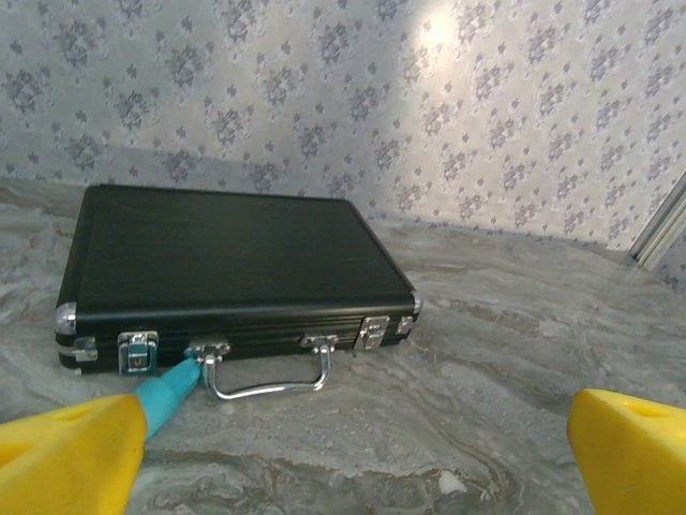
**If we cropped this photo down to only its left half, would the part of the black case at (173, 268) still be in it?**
yes

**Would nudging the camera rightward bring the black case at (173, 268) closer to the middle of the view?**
no

